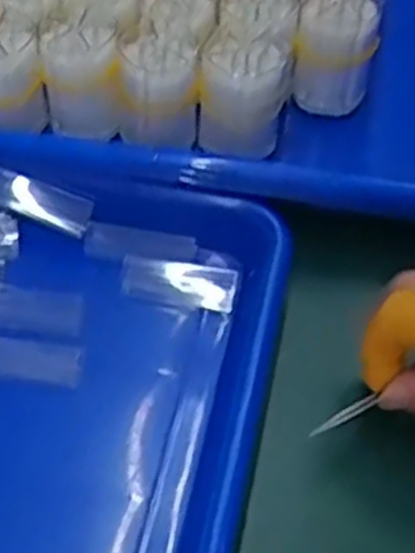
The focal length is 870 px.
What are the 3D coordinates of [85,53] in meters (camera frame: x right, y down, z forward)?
(-0.060, -0.109, 0.424)

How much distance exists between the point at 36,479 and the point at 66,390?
4.2 cm

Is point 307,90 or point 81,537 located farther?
point 307,90

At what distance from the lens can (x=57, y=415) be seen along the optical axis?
1.240 ft

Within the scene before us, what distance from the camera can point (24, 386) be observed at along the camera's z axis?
0.384 m

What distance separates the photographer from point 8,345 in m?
0.393

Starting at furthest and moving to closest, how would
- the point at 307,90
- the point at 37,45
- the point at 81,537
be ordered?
the point at 307,90
the point at 37,45
the point at 81,537

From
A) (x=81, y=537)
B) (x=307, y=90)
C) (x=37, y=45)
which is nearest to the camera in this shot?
(x=81, y=537)

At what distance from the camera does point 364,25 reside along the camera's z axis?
1.461 ft

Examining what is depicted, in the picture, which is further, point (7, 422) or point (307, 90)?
point (307, 90)

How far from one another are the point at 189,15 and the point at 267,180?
0.093 m

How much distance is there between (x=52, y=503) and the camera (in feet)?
1.174

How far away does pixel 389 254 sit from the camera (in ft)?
1.423

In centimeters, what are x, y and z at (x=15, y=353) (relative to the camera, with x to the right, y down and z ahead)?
(-8.8, 3.5, 39.2)

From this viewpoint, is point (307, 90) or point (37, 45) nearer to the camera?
point (37, 45)

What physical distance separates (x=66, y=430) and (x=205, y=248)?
115mm

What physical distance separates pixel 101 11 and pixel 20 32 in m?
0.043

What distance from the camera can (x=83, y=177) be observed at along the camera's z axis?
17.11 inches

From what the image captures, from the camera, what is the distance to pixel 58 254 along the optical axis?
1.419 feet

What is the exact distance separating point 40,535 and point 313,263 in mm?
188

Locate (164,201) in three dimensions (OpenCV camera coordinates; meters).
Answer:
(-0.021, -0.037, 0.432)

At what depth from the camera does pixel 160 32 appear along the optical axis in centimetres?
43.0

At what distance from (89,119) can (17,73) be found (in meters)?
0.051
